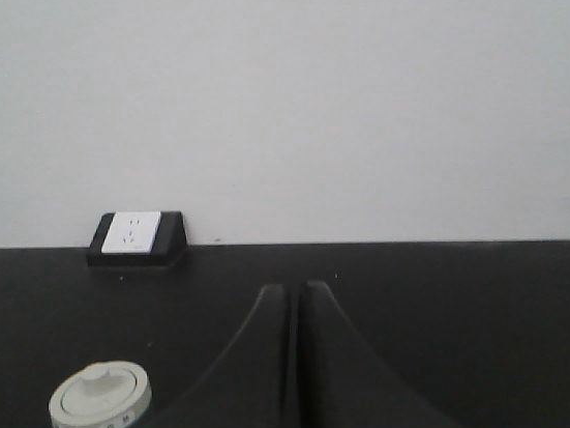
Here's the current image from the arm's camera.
So how far away from us is point (184,145) in this picture? [metres] Answer in JSON.

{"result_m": 0.880}

Which is the more distant of point (455,376) and point (220,222)? Answer in JSON.

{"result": "point (220,222)"}

Looking at this photo, what's the depth of the socket at (136,236)? [metres] Answer in JSON.

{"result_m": 0.883}

If you measured from the camera, how much farther would point (42,217) be than point (419,288)? [metres] Answer in JSON.

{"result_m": 0.249}

ok so point (73,222) and point (268,265), which one is further away from the camera in this shot
Answer in JSON.

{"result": "point (73,222)"}

